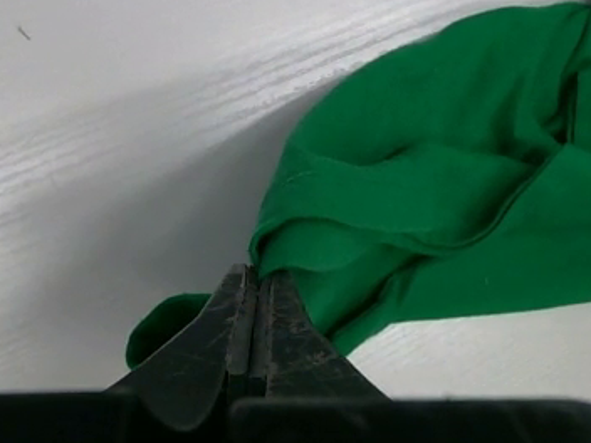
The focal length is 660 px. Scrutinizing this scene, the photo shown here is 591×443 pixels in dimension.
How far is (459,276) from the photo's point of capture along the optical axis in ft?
0.98

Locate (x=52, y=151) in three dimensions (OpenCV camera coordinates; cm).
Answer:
(-9.5, -2.7, 25.5)

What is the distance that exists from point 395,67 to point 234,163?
0.267 ft

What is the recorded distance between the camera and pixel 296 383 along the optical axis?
0.08 metres

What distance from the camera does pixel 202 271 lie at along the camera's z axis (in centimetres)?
27.6

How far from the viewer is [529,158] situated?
307mm

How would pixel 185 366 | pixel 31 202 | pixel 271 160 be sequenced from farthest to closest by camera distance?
pixel 271 160, pixel 31 202, pixel 185 366

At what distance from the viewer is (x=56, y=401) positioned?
0.114 feet

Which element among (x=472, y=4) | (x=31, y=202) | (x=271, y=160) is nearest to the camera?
(x=31, y=202)

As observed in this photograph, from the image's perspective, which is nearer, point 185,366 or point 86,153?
point 185,366

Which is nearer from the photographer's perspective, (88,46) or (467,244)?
(88,46)

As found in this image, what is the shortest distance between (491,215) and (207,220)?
0.12 m

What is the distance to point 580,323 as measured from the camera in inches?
13.43

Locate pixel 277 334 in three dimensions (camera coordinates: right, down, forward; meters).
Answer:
(-0.003, 0.017, 0.100)

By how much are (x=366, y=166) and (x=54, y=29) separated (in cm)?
13.5

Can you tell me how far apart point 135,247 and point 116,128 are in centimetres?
4.9

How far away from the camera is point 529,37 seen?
309 millimetres

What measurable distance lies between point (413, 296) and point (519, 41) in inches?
5.14

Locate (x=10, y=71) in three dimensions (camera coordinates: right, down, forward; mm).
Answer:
(-110, -58, 249)

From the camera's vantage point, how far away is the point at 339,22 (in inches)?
11.60

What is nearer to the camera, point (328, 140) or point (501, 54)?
point (328, 140)

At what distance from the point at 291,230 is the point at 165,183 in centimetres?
6.5

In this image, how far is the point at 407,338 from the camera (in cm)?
30.8
